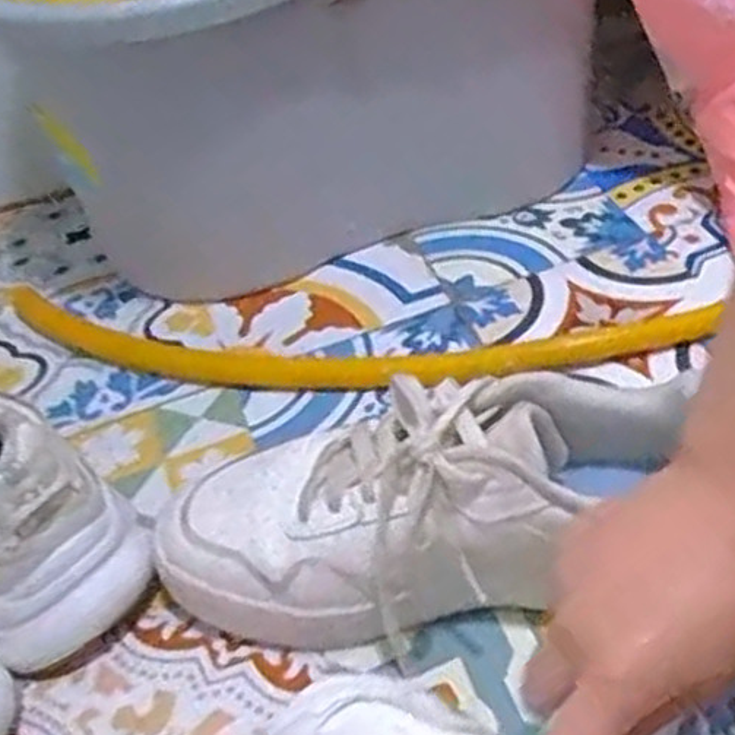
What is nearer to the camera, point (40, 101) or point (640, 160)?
point (40, 101)

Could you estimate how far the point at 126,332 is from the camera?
709 mm

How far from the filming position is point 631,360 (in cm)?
60.5

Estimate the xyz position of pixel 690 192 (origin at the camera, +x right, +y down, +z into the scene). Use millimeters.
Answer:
(237, -128, 722)

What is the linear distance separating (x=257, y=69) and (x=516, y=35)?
0.590 feet

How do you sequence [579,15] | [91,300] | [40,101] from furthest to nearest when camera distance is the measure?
[91,300], [579,15], [40,101]

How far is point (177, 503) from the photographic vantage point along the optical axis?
536 millimetres

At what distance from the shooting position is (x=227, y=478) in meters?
0.536

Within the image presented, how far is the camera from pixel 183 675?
0.522 metres

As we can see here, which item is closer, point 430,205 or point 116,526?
point 116,526

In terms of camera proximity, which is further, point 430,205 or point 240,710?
point 430,205

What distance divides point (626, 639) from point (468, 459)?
0.371 feet

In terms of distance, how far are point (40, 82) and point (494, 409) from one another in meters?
0.321

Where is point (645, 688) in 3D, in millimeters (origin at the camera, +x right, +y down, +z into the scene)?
(92, 105, 348)

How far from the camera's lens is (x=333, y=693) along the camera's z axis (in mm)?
439

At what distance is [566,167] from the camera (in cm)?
74.5

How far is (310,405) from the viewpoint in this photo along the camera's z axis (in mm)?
633

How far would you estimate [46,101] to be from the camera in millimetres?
599

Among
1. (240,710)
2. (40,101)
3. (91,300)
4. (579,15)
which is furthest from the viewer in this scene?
(91,300)

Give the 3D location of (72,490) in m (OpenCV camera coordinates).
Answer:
(-0.133, 0.054, 0.513)

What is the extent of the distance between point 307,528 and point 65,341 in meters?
0.309

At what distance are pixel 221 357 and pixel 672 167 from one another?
1.181 ft

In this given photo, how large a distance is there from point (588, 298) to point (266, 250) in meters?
0.215
